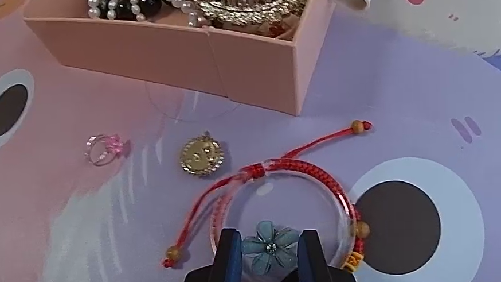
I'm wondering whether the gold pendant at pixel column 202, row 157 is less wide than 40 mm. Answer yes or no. Yes
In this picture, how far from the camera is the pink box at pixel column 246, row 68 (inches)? 6 in
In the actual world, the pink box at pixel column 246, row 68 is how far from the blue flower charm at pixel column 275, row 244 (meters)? 0.07 m
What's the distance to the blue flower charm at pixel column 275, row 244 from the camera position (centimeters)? 14 cm
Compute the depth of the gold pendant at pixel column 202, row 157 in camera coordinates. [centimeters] 16 cm
